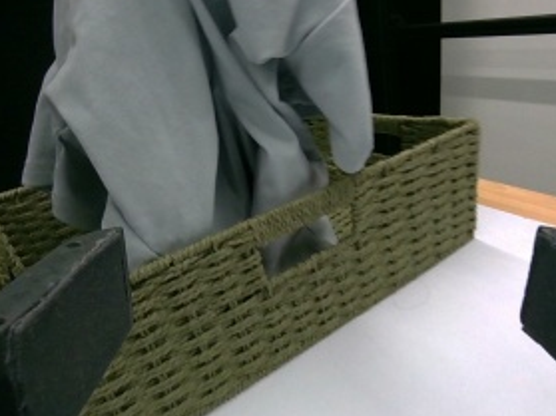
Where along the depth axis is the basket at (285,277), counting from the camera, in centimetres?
29.5 cm
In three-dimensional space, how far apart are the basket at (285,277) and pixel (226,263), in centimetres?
4.9 cm
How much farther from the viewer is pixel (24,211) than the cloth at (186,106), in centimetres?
16.7 cm
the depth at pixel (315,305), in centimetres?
31.8 cm
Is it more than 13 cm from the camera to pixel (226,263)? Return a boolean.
true
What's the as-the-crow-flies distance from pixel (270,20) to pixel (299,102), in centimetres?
6.3 cm
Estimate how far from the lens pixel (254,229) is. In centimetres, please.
27.1 cm
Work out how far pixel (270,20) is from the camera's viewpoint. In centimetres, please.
24.1 cm
